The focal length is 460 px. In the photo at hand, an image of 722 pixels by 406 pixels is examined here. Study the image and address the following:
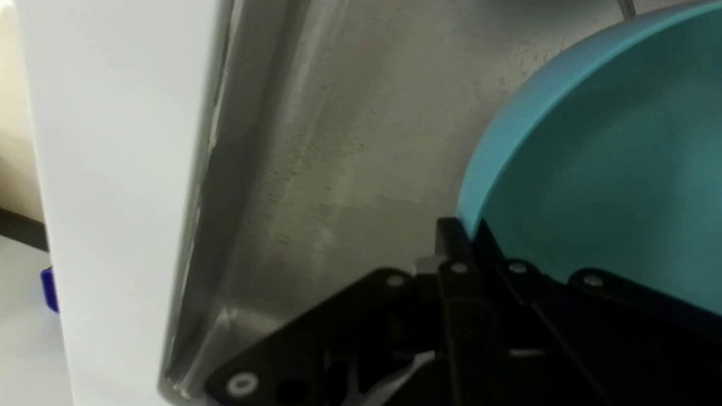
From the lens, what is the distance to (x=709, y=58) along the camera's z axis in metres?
0.154

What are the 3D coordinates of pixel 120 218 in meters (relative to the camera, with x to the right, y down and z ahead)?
(-0.160, 0.011, 0.310)

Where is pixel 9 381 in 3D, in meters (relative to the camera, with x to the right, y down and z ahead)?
(-1.089, 0.554, 1.467)

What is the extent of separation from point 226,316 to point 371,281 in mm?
461

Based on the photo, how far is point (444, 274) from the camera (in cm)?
12.5

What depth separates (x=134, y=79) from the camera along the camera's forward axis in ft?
0.765

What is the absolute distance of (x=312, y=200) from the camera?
455 mm

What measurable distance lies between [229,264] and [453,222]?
0.353 m

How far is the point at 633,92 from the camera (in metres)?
0.170

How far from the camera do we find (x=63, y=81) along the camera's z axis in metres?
0.243

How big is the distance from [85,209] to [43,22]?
5.11 inches

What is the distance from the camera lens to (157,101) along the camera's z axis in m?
0.239

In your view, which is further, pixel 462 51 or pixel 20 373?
pixel 20 373

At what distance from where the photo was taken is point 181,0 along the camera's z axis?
20.1cm

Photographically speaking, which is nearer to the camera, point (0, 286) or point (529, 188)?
point (529, 188)

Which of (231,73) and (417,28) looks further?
(417,28)

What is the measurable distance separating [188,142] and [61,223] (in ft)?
0.470

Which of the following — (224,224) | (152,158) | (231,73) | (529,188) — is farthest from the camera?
(224,224)

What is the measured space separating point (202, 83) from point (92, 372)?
0.405 metres

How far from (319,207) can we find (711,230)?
0.329 meters

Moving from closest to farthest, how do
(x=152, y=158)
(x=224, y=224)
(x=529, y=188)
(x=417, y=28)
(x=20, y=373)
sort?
1. (x=529, y=188)
2. (x=152, y=158)
3. (x=417, y=28)
4. (x=224, y=224)
5. (x=20, y=373)

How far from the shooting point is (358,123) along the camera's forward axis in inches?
15.37

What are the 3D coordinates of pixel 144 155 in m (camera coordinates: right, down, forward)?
(-0.124, -0.027, 0.267)
